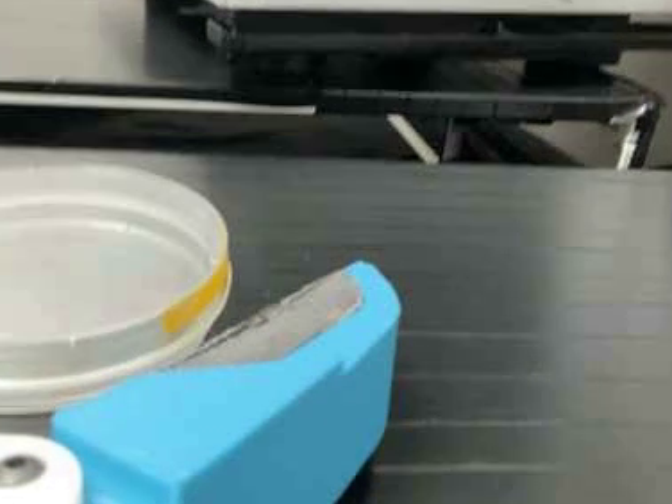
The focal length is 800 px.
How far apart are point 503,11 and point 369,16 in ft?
0.21

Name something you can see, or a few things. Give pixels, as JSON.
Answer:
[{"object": "petri dish", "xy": [40, 279]}]

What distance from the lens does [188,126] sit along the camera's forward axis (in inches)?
13.57

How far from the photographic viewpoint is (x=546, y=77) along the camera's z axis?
386 mm

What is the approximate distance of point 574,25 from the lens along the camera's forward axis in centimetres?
37.9

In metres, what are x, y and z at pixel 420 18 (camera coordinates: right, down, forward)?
(0.037, -0.100, 0.345)

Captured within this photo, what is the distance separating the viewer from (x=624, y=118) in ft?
1.21

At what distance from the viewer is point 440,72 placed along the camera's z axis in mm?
373

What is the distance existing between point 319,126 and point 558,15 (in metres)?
0.12

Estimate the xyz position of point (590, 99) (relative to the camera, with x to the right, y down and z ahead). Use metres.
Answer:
(0.112, -0.068, 0.365)

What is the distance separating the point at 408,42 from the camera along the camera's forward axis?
343 millimetres

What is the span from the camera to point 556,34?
1.212ft

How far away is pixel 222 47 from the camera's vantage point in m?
0.32
